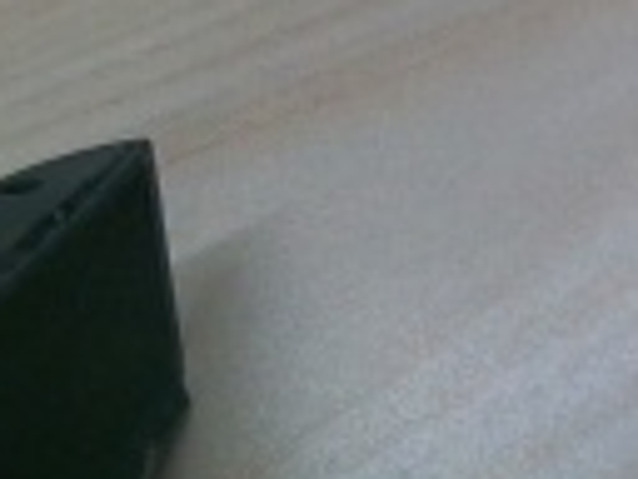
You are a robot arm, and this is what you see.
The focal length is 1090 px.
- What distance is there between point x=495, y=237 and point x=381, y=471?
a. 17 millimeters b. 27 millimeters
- b. 27 millimeters
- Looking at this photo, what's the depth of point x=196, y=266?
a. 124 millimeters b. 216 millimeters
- a. 124 millimeters
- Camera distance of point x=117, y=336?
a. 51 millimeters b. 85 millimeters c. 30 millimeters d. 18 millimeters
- b. 85 millimeters
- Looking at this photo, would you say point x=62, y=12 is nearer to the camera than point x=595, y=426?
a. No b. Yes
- a. No
